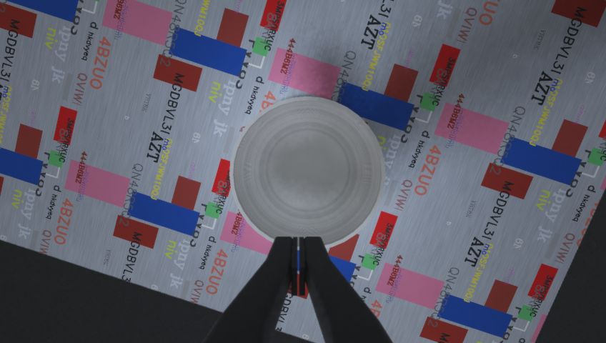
what's the in-plane offset to the bowl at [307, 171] from the tool tip's line
In millimeters, please.
right: 8 / up: 10
How far forward, along the gripper's axis, is the point at [311, 172] from the tips of the jaws? In millimeters, please. Just the number.
166
how much distance between gripper fingers and the point at [24, 66]
In millimeters, please. Just the number.
327
